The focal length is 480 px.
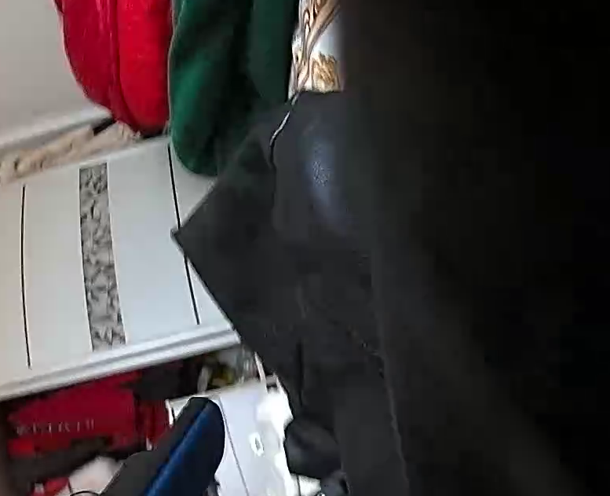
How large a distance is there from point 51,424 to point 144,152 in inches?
59.30

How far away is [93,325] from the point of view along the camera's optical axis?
205.2 cm

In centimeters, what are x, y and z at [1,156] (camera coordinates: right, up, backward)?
(-187.9, 56.3, -248.1)

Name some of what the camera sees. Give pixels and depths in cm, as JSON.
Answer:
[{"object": "white panelled cabinet", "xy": [38, 277], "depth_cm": 211.1}]

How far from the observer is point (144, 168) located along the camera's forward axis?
7.846ft

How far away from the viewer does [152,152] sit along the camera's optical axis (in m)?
2.442

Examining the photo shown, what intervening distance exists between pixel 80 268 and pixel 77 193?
41.8cm

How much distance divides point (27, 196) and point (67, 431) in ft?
4.030

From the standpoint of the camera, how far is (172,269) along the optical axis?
7.122 feet

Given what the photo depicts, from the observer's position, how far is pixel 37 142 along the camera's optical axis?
8.321ft

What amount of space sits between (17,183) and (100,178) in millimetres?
535

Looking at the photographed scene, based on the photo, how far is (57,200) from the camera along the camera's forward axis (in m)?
2.283

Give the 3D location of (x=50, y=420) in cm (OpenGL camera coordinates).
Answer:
(-139.5, -86.5, -220.0)

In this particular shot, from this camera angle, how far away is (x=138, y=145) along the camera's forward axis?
245.6 centimetres

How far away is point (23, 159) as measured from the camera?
2419mm
